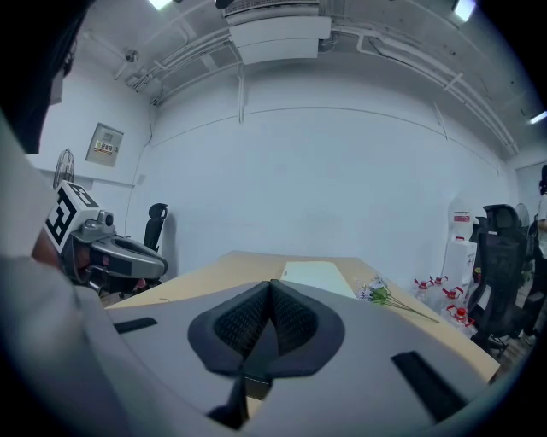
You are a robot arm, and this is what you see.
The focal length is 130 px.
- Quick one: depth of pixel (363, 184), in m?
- Estimated at 0.916m.
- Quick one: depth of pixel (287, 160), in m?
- Estimated at 1.039m.
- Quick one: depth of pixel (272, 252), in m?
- Estimated at 1.036m.
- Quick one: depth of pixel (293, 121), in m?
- Estimated at 1.039m.
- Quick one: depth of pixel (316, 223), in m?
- Estimated at 0.981m.
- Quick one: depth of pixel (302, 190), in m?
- Estimated at 1.008m.
